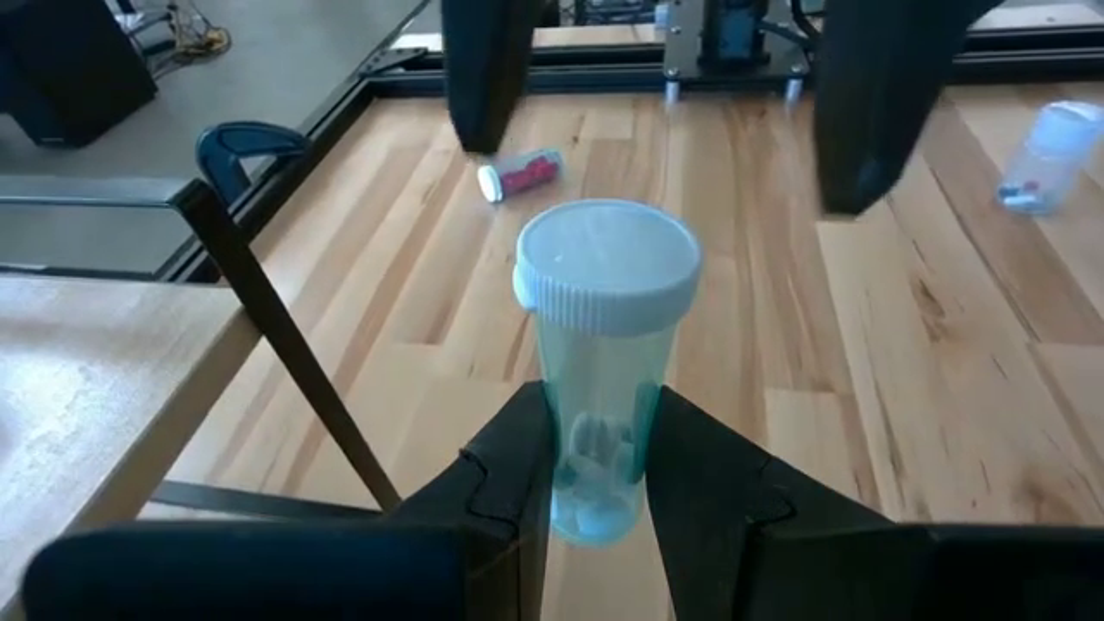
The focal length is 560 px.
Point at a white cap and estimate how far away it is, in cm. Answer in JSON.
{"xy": [608, 269], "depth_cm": 7.1}
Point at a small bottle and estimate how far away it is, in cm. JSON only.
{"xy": [1044, 169], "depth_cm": 33.9}
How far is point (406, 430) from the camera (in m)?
0.291
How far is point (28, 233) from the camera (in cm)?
208.5
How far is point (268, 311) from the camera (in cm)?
15.3
